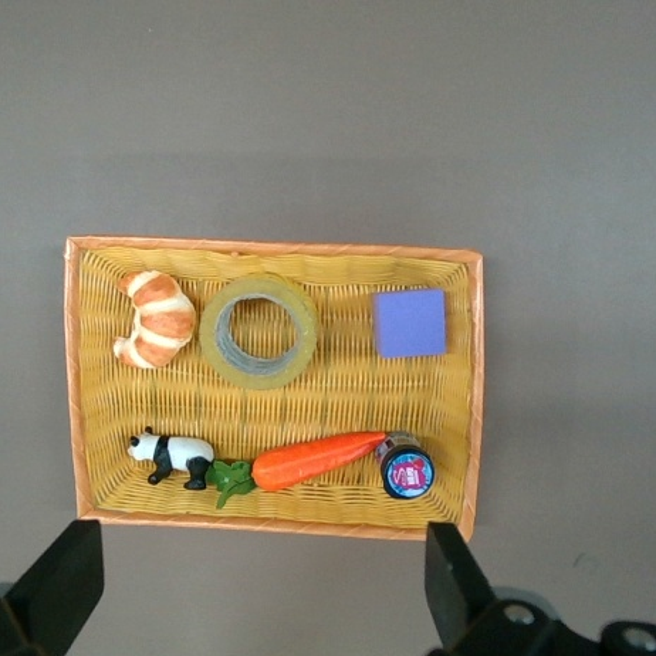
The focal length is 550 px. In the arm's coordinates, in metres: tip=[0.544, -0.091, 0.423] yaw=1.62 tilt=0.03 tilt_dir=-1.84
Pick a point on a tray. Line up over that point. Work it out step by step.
Tray: at (266, 247)
Where the gripper would land: (302, 374)
Error right in the image ≈ -0.029 m
Error up in the image ≈ 0.128 m
Image right, in the arm's axes = (cos(yaw), sin(yaw)) = (cos(1.62), sin(1.62)) = (-0.049, 0.999)
Image up, in the arm's axes = (-sin(yaw), cos(yaw)) = (-0.999, -0.049)
Move = error right × image right + error up × image up = -0.029 × (-0.049, 0.999) + 0.128 × (-0.999, -0.049) = (-0.126, -0.035) m
Goal = tip + move = (0.544, -0.091) + (-0.126, -0.035) = (0.418, -0.126) m
Distance to move = √((-0.126)² + (-0.035)²) = 0.131 m
Already lined up (within 0.02 m)? 0.131 ≥ 0.02, so no
